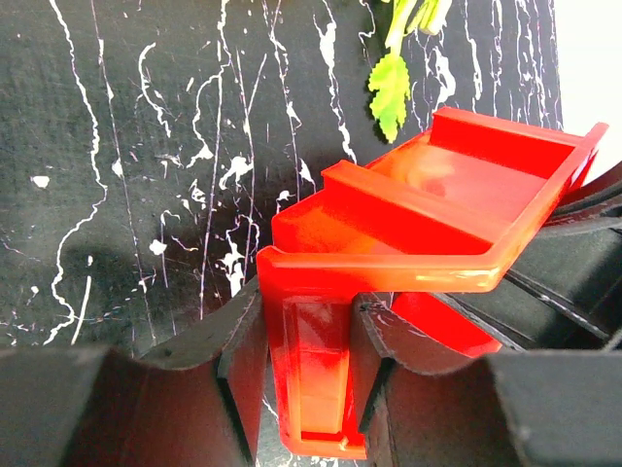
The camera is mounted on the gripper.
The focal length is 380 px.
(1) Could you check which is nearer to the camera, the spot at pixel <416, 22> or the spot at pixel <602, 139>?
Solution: The spot at pixel <602, 139>
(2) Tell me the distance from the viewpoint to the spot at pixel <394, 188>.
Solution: 13.8 centimeters
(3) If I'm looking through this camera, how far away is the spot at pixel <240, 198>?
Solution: 19.0 centimeters
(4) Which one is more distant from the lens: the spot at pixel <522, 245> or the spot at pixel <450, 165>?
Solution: The spot at pixel <450, 165>
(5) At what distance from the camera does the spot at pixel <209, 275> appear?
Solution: 17.9 centimeters
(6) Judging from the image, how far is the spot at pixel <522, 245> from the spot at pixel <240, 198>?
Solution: 12.7 centimeters
